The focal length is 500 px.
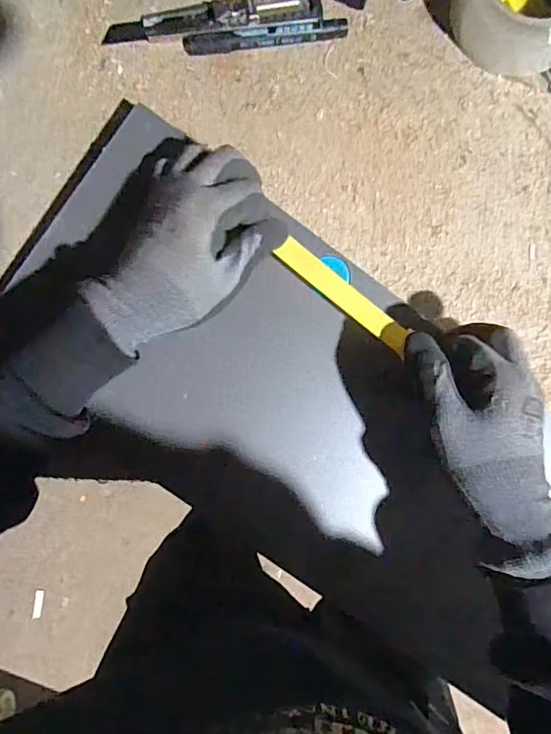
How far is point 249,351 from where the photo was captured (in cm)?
40.4

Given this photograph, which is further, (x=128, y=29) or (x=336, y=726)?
(x=128, y=29)

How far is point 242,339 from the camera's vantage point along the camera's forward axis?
1.316 ft

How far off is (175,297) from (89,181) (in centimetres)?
14.3

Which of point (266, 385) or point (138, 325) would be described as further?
point (266, 385)

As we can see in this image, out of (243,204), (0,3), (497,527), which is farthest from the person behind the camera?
(0,3)

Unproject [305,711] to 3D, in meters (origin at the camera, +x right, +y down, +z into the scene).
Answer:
(0.019, 0.219, 0.317)

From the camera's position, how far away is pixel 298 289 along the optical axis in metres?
0.394

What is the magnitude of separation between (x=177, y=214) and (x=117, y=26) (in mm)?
222

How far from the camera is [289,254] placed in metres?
0.365

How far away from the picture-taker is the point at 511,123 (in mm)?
426

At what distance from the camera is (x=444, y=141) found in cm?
42.5

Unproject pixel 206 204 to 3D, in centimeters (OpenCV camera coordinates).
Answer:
(-4.4, -10.3, 31.7)

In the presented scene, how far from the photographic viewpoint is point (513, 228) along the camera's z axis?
0.429 m

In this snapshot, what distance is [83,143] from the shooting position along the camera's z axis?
0.413m

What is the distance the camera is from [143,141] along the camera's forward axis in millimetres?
385

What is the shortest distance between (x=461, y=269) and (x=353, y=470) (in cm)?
19.5

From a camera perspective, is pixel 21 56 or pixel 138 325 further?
pixel 21 56

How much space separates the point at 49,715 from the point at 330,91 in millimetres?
539

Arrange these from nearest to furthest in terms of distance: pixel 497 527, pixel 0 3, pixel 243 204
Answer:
1. pixel 497 527
2. pixel 243 204
3. pixel 0 3

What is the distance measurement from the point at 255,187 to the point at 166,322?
0.110 m

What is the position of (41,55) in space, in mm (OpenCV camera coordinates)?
(-191, -255, 408)

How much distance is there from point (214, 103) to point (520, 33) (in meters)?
0.256
